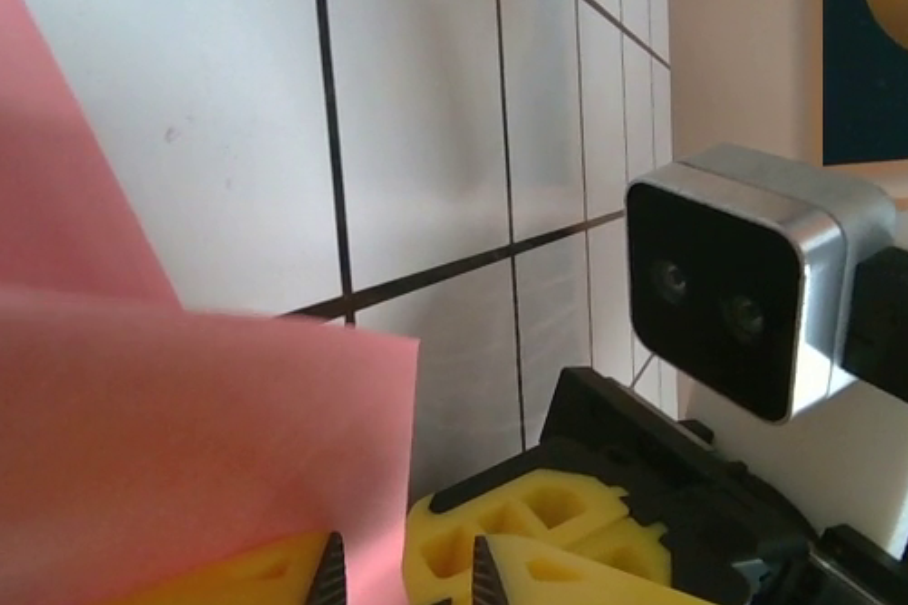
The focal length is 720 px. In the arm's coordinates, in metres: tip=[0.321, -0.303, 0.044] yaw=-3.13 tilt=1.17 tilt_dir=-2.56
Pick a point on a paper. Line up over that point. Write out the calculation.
Paper: at (95, 464)
Where the gripper would land: (370, 559)
Error right in the picture ≈ -0.032 m
Error up in the picture ≈ 0.015 m
Picture right, in the arm's axes = (cos(yaw), sin(yaw)) = (cos(-3.13), sin(-3.13)) = (-1.000, -0.012)
Picture up, in the arm's axes = (-sin(yaw), cos(yaw)) = (0.012, -1.000)
Move = error right * picture right + error up * picture up = -0.032 * (-1.000, -0.012) + 0.015 * (0.012, -1.000) = (0.032, -0.015) m
New position = tip + move = (0.321, -0.303) + (0.032, -0.015) = (0.353, -0.318) m
Length of the move = sqrt(0.032^2 + (-0.015)^2) = 0.035 m
Already lined up (within 0.02 m)? 0.035 >= 0.02, so no
